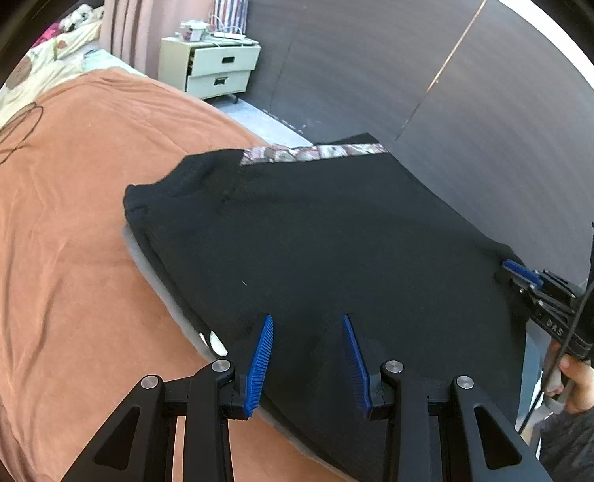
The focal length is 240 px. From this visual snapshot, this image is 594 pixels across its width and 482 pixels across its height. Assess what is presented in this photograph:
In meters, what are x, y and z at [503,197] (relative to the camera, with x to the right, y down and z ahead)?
(0.830, -0.195, 0.707)

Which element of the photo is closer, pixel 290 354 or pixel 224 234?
pixel 290 354

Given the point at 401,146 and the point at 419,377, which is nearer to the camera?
the point at 419,377

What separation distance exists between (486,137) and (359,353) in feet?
3.25

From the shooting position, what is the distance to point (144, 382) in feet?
0.20

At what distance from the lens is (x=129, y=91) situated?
1.043 feet

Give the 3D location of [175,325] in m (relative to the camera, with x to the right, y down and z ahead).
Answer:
(-0.097, 0.065, 0.166)

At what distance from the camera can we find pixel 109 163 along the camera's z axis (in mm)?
231

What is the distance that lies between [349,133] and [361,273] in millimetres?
1013

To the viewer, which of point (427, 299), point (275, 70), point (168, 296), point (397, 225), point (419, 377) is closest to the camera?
point (419, 377)

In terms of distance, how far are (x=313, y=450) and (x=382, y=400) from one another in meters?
0.08

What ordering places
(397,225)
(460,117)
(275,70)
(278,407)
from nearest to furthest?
(278,407)
(397,225)
(460,117)
(275,70)

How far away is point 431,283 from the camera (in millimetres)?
167

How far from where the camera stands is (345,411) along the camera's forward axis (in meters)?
0.11

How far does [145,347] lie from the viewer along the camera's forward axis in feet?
0.48

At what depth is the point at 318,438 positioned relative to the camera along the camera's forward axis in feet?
0.32

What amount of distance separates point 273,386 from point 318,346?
0.03 meters

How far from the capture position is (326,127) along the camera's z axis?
3.477 ft

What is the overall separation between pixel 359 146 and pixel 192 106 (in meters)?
0.31

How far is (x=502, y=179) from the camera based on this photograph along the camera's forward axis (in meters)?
0.68

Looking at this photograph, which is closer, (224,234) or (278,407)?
(278,407)

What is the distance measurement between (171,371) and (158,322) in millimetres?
41

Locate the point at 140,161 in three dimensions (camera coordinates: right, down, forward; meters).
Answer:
(-0.197, -0.103, 0.250)
